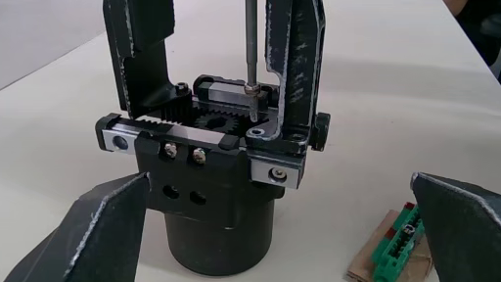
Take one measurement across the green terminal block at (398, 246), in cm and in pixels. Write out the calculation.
Real size ≈ 1.3 cm
Opposite edges: (384, 238), (410, 253)
Apparent size = √((410 - 384)² + (253 - 238)²) = 30 px
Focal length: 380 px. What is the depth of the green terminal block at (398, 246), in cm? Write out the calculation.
Distance from the camera = focal length · real size / apparent size = 380 · 1.3 / 30 = 16.5 cm
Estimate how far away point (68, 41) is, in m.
0.381
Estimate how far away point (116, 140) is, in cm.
13.9
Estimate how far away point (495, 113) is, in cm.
28.4
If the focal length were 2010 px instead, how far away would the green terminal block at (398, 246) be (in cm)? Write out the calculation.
Distance from the camera = focal length · real size / apparent size = 2010 · 1.3 / 30 = 87.1 cm
